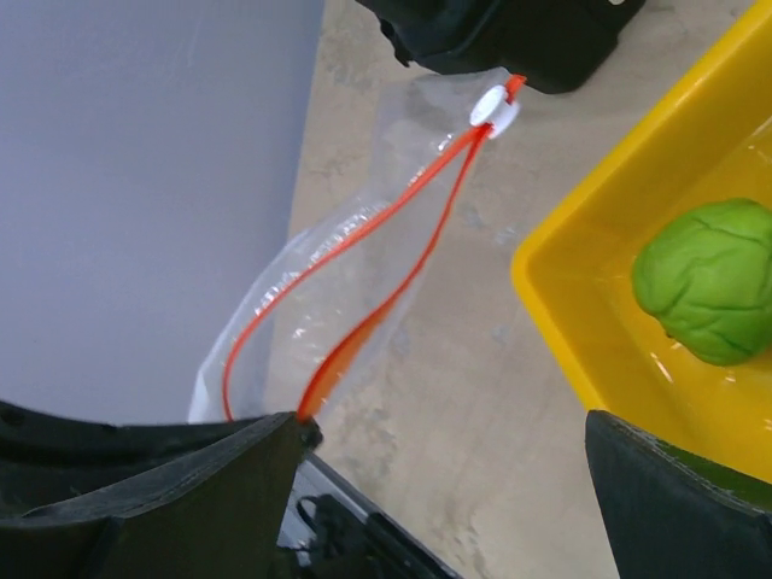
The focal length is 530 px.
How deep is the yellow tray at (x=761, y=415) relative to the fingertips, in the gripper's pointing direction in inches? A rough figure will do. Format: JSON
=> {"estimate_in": 2}
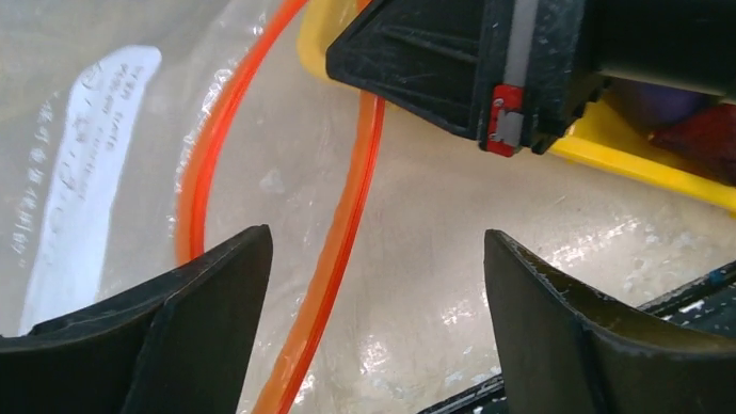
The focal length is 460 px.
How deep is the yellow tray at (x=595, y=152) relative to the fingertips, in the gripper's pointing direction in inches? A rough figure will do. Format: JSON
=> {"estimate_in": 4}
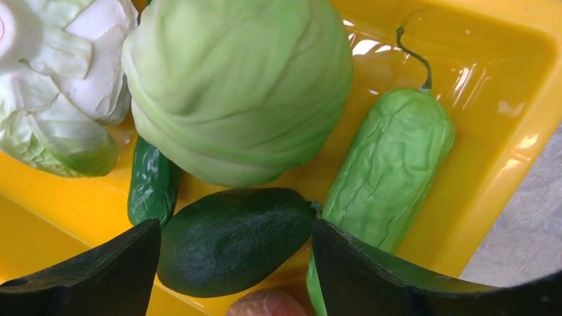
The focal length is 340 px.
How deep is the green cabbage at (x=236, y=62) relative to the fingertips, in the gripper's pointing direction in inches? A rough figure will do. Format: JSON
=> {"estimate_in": 1}
